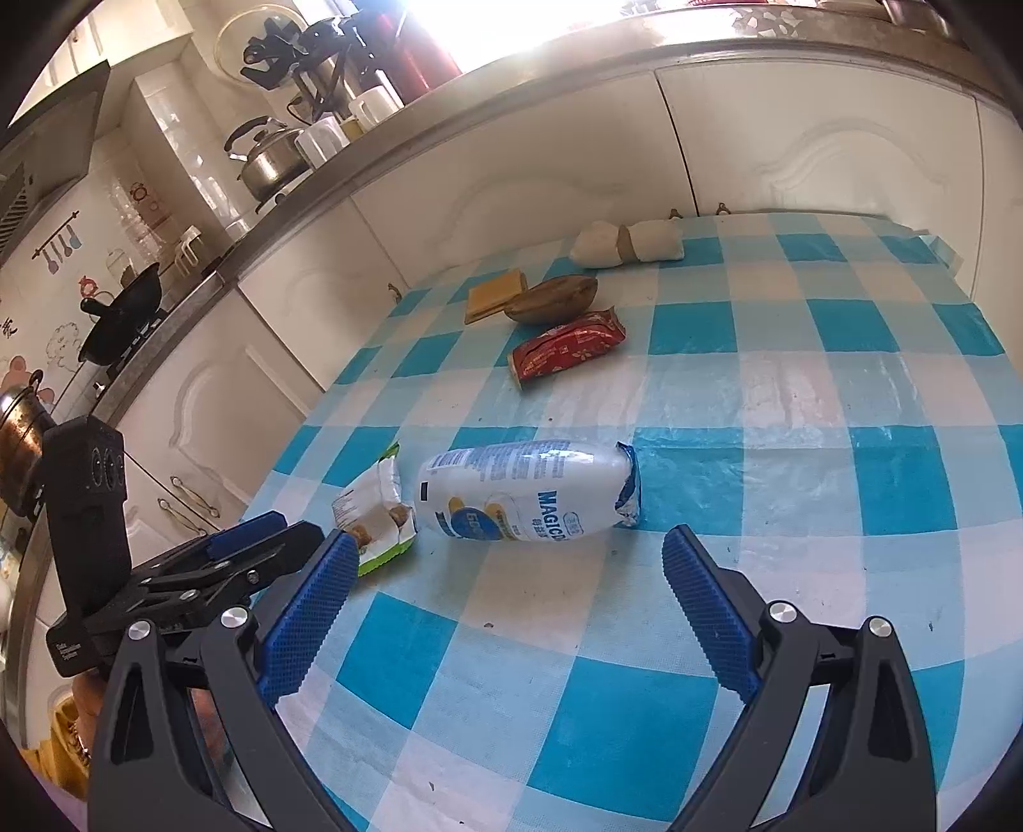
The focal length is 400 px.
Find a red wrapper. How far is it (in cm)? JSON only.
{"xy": [584, 339], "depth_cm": 23.4}
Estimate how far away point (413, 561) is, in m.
0.192
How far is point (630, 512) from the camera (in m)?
0.139
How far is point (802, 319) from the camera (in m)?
0.191
